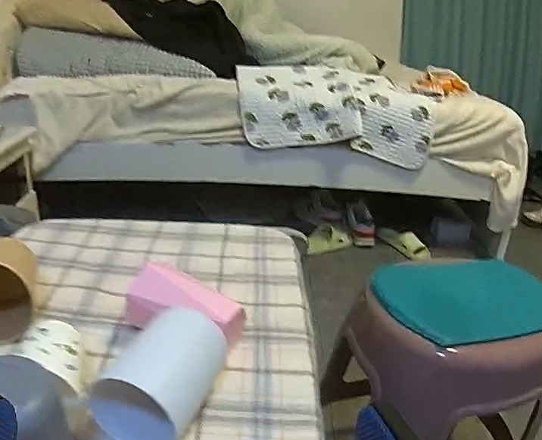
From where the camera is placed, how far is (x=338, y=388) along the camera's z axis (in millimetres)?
853

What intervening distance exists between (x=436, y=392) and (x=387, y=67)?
2.335m

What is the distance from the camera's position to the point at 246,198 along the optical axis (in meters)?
1.912

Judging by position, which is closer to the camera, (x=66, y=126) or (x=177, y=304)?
(x=177, y=304)

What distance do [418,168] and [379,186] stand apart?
158mm

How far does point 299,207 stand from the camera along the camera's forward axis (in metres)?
1.923

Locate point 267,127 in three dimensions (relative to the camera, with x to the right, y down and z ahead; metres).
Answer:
(-0.006, -0.304, 1.524)

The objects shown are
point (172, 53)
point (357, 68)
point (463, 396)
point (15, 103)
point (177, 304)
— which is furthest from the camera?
point (357, 68)

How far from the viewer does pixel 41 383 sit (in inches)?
8.60

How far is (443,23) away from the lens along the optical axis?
285.7 centimetres

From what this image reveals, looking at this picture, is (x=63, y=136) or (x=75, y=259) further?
(x=63, y=136)

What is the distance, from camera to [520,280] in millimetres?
670

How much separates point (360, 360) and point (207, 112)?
3.692ft

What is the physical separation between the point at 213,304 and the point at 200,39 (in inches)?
59.02

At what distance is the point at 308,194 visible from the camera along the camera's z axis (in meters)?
1.911

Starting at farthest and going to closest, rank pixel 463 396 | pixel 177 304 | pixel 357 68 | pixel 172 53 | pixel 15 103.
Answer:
pixel 357 68 → pixel 172 53 → pixel 15 103 → pixel 463 396 → pixel 177 304

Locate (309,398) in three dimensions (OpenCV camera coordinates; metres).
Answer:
(0.035, 0.144, 0.363)

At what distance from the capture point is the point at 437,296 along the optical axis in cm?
60.8

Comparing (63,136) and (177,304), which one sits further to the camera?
(63,136)

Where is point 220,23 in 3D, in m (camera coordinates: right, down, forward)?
(-0.171, -0.777, 1.719)

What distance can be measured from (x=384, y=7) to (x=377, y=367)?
109.26 inches

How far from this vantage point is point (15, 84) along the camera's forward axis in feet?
4.883

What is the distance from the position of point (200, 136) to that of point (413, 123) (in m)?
0.723
